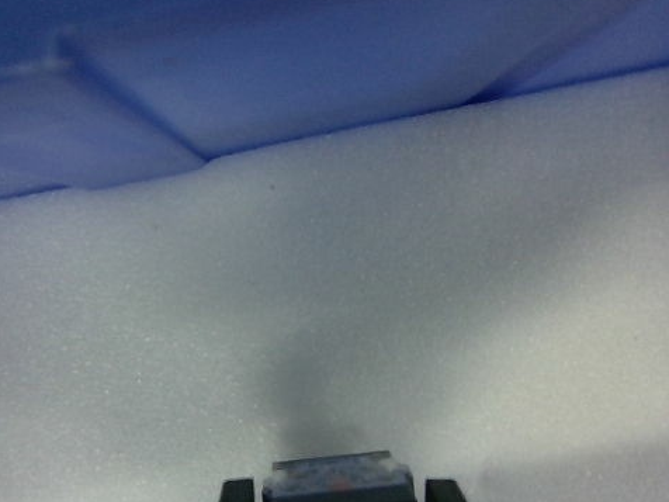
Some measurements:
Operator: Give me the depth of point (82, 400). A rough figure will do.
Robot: approx. 7 in
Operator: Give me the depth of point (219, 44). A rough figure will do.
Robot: approx. 3 in
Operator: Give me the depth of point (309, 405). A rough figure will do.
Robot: approx. 7 in
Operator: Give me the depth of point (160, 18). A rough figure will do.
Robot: approx. 3 in
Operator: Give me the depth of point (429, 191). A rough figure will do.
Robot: approx. 7 in
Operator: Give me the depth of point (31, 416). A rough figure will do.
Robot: approx. 7 in
